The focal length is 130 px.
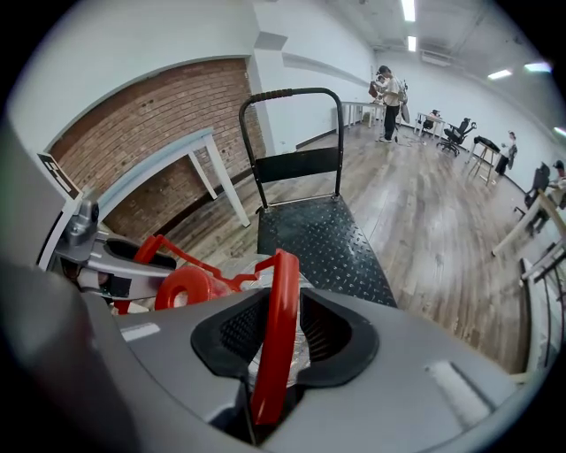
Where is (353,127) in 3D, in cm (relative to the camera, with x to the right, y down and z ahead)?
(187.0, -261.5, 292.8)

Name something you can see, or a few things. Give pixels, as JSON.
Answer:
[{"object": "handle", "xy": [285, 291]}, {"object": "brick wall", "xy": [149, 142]}]

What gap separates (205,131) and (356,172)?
1494mm

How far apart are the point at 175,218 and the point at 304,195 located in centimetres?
136.4

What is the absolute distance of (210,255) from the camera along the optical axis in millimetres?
918

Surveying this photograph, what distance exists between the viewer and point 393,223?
854mm

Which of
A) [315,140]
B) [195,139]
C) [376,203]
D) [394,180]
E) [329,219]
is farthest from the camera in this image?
[315,140]

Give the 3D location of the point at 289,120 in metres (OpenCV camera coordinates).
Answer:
(0.065, -1.351, 1.490)

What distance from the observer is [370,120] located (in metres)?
2.894

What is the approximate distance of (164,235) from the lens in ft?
3.782

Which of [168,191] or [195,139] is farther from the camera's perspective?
[168,191]

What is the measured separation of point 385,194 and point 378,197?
0.108m

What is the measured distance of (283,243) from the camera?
2.288 feet

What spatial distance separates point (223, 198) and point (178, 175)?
20.82 inches

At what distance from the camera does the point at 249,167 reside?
1650mm

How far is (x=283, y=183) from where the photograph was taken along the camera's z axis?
1.407 meters

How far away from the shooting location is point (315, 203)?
862mm

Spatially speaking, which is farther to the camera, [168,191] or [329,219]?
[168,191]
